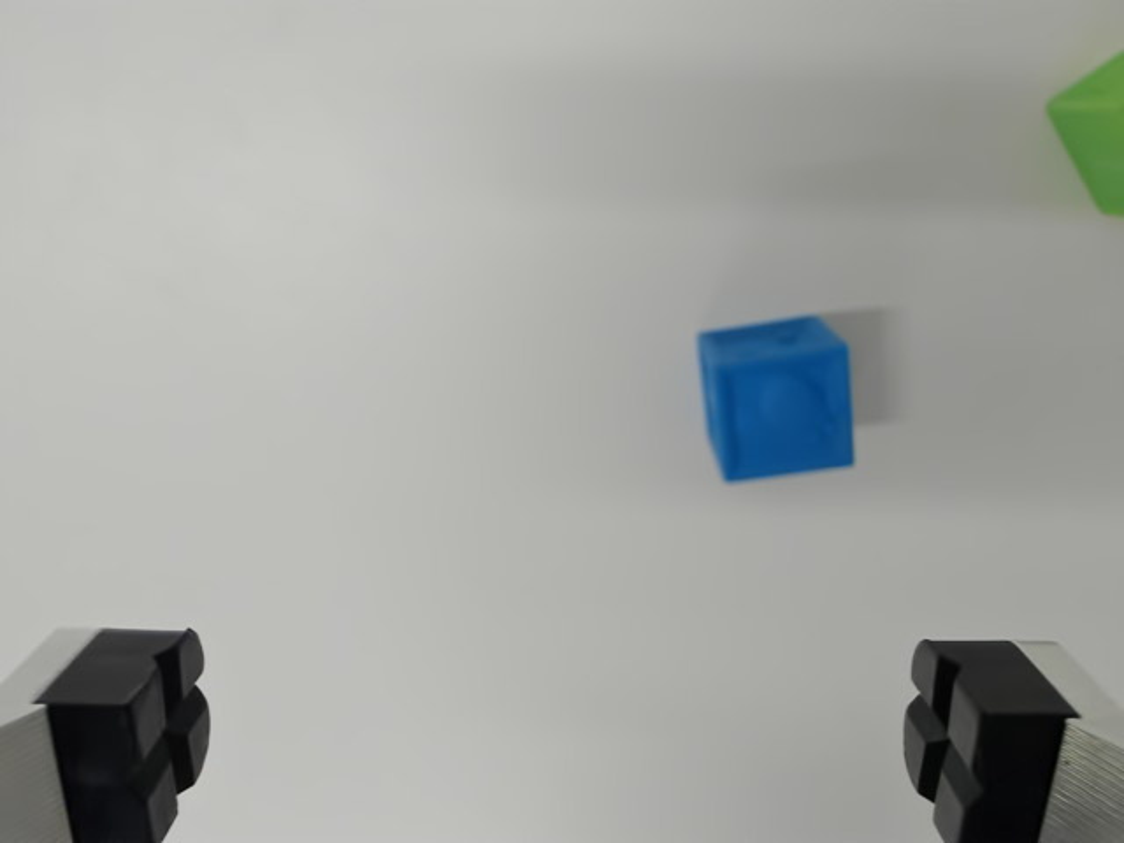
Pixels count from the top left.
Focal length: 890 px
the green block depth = 345 millimetres
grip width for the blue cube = 57 millimetres
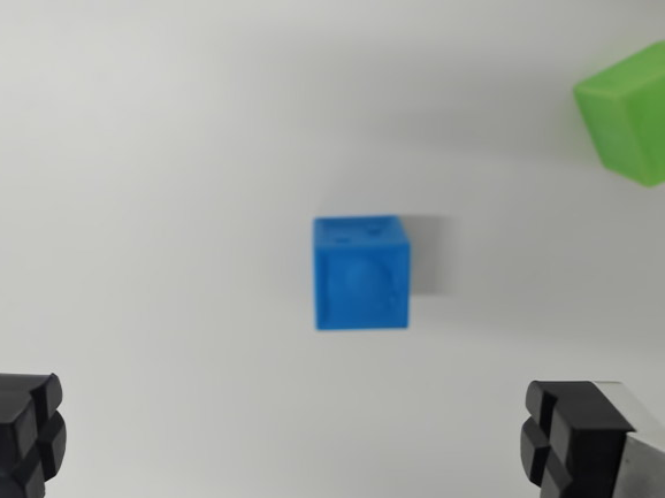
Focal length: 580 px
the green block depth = 294 millimetres
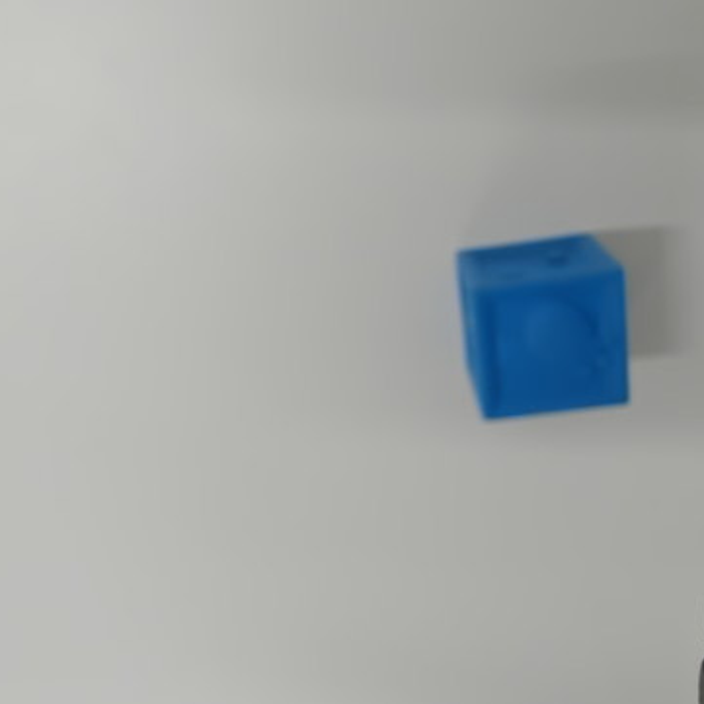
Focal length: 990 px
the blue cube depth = 357 millimetres
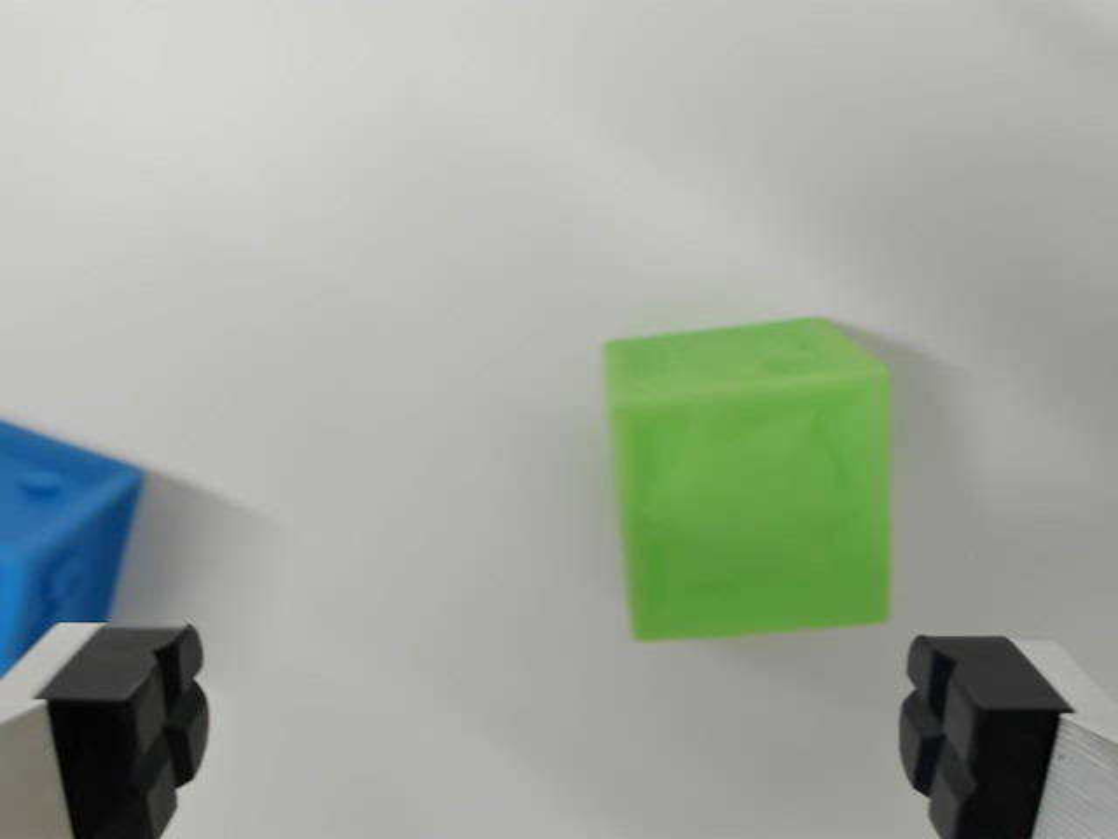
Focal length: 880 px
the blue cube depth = 211 millimetres
